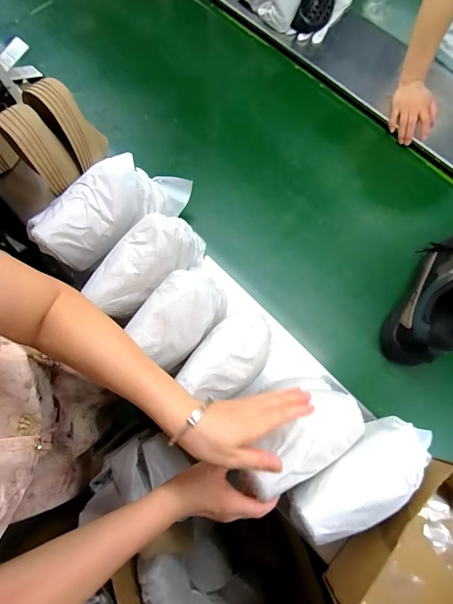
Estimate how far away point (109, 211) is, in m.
0.488
